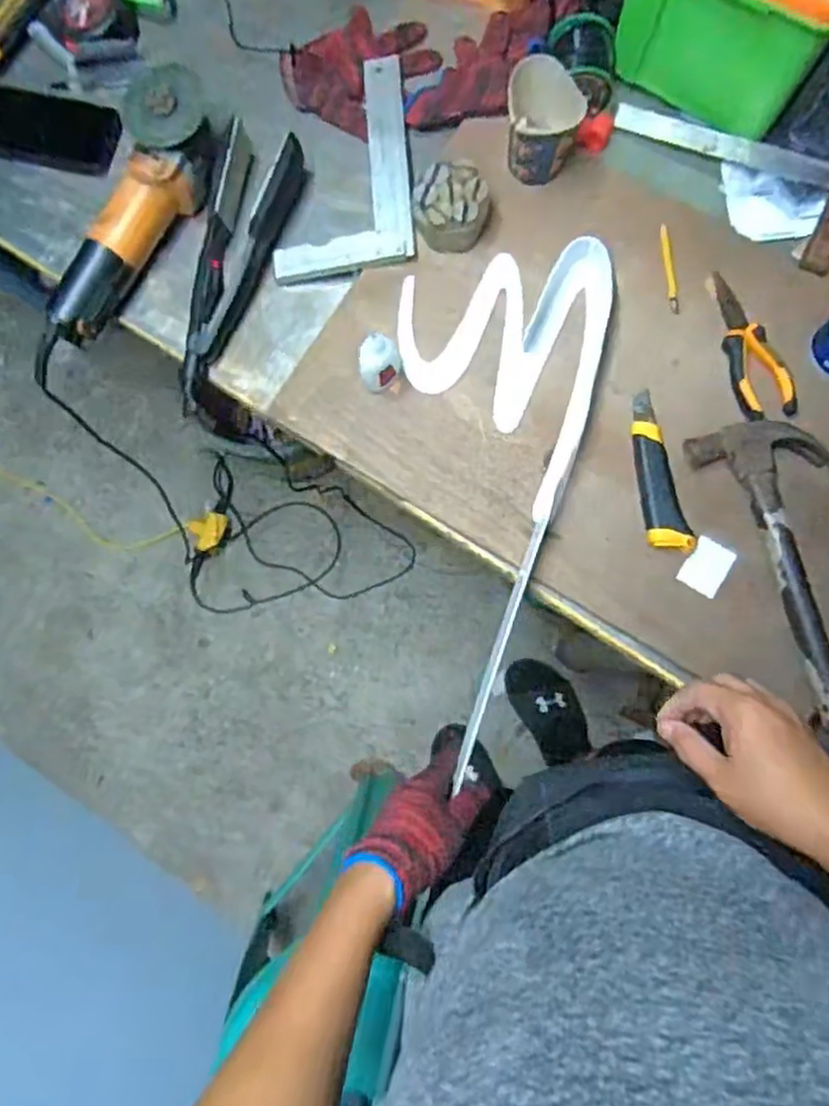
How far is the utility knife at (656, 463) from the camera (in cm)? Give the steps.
Opposite edges: (636, 395), (688, 554)
Real size across the line of sight ≈ 16.3 cm
Apparent size = √((688 - 636)² + (554 - 395)²) = 167 px
Focal length ≈ 720 px
Depth = focal length · real size / apparent size = 720 · 16.3 / 167 = 70.3 cm
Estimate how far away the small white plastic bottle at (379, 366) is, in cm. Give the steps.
Opposite edges: (378, 332), (378, 393)
Real size across the line of sight ≈ 6.0 cm
Apparent size = 393 - 332 = 61 px
Depth = focal length · real size / apparent size = 720 · 6.0 / 61 = 70.8 cm
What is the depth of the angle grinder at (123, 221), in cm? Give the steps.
Opposite edges: (182, 65), (78, 345)
Real size across the line of sight ≈ 30.8 cm
Apparent size = √((182 - 78)² + (345 - 65)²) = 299 px
Depth = focal length · real size / apparent size = 720 · 30.8 / 299 = 74.2 cm
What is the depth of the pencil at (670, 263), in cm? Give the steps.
Opposite edges: (662, 224), (676, 314)
Real size across the line of sight ≈ 9.4 cm
Apparent size = √((676 - 662)² + (314 - 224)²) = 91 px
Depth = focal length · real size / apparent size = 720 · 9.4 / 91 = 74.4 cm
